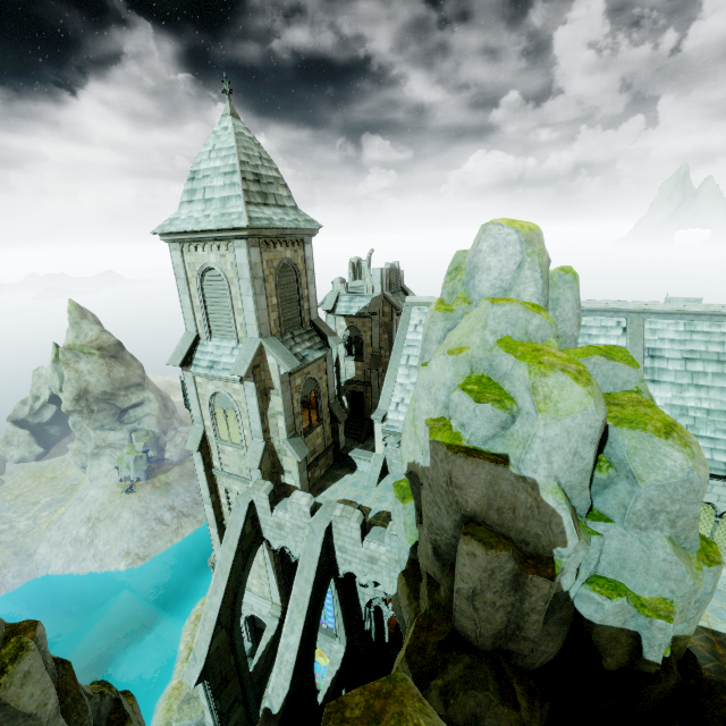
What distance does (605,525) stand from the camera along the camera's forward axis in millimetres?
8648

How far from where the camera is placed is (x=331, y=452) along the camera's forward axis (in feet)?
74.0

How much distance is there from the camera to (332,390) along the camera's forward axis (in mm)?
21812

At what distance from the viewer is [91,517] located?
53656mm

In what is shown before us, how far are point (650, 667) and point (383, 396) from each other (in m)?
14.7

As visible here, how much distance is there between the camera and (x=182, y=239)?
55.2 ft

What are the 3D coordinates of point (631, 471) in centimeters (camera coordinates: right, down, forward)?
(601, 243, 813)

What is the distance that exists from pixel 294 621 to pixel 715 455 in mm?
18761

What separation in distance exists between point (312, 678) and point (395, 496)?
9.34 m

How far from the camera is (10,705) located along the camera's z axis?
10.4ft

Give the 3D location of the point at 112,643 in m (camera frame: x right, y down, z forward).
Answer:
(-30.77, 34.54, 44.66)

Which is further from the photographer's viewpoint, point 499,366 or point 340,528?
point 340,528

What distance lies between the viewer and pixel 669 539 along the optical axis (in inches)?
331

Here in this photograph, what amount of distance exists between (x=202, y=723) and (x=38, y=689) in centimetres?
3964

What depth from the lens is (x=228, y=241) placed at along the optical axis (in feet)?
52.0

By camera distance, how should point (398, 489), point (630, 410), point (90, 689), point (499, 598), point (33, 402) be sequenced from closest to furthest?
point (90, 689) → point (499, 598) → point (630, 410) → point (398, 489) → point (33, 402)

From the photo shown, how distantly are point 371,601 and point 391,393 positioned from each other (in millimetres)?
10673

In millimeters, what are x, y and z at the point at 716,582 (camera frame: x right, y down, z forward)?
(9065, 5631, 9312)

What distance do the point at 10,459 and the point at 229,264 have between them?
8122cm

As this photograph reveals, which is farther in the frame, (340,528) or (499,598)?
(340,528)

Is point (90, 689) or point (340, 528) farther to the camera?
point (340, 528)

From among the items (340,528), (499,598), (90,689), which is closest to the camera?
(90,689)

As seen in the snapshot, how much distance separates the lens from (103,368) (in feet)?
204
